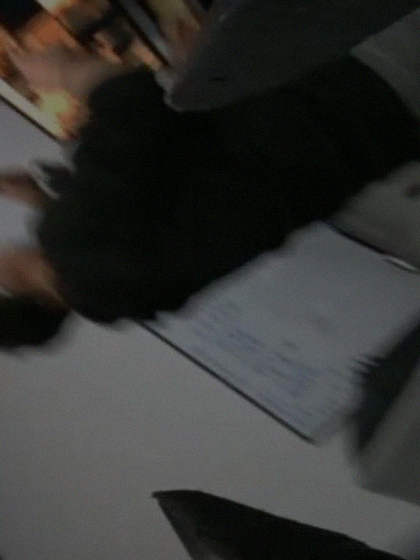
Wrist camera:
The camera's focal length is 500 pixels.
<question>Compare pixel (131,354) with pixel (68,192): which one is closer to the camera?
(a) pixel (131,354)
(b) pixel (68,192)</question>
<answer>b</answer>
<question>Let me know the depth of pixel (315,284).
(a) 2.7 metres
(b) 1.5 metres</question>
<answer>a</answer>
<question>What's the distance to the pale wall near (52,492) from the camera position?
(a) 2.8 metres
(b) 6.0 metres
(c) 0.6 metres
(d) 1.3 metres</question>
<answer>a</answer>
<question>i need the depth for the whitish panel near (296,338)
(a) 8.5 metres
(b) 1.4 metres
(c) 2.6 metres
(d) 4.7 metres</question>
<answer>c</answer>
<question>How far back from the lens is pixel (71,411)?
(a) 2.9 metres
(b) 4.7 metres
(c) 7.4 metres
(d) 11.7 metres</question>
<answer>a</answer>
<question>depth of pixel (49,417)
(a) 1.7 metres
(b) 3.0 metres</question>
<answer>b</answer>
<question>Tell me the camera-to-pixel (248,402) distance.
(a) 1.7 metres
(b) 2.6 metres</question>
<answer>b</answer>
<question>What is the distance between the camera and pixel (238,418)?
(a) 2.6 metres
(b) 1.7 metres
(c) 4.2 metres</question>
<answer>a</answer>
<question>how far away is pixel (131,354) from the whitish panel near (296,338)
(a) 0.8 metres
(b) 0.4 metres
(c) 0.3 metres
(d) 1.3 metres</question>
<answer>a</answer>
